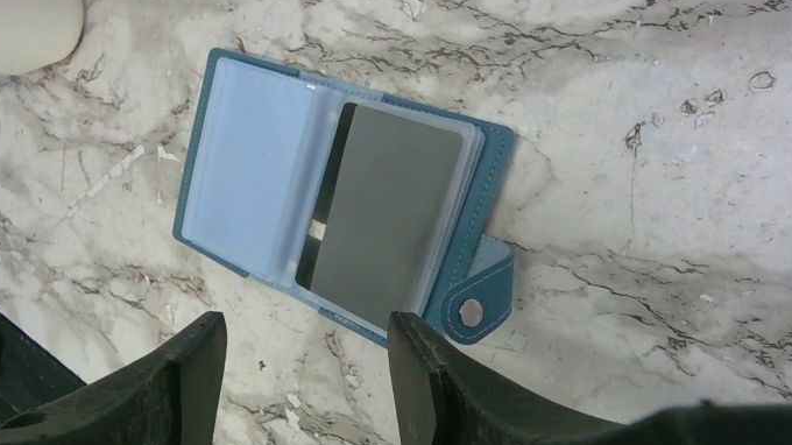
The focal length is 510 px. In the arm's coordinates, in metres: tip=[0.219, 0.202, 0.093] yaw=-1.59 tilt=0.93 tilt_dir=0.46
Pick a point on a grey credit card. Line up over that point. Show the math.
Grey credit card: at (380, 202)
Spot straight below the gripper: (404, 289)
Error right in the image ≈ -0.010 m
Error up in the image ≈ 0.037 m
Image right, in the arm's axes = (cos(yaw), sin(yaw)) = (cos(-1.59), sin(-1.59)) = (-0.019, -1.000)
Image up, in the arm's axes = (-sin(yaw), cos(yaw)) = (1.000, -0.019)
Move = error right · image right + error up · image up = -0.010 · (-0.019, -1.000) + 0.037 · (1.000, -0.019) = (0.037, 0.009) m
Goal = tip + move = (0.219, 0.202) + (0.037, 0.009) = (0.256, 0.211) m
Length of the move = √(0.037² + 0.009²) = 0.038 m
Already lined up (within 0.02 m)? 0.038 ≥ 0.02, so no
